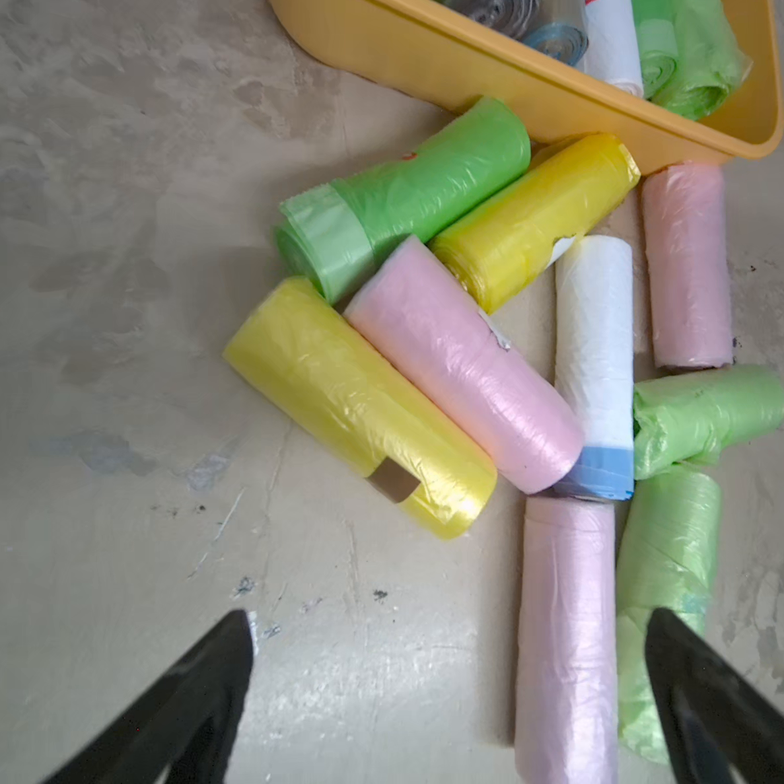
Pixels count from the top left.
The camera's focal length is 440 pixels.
After mirroring the image horizontally, which of the two has the larger x coordinate, the yellow roll @ <294, 350> or the pink roll @ <413, 312>?
the yellow roll
Panning a tight window horizontally from the pink roll @ <413, 312> toward the green roll @ <703, 411>: is that a pan to the right or left?
right
Suppose you skip the green roll @ <703, 411> except when it is nearer the camera than the yellow roll @ <294, 350>. Do you skip the green roll @ <703, 411>?
yes
Told to pick the object farther right in the photo, which should the robot choose: the yellow roll @ <294, 350> or the green roll @ <703, 411>?
the green roll
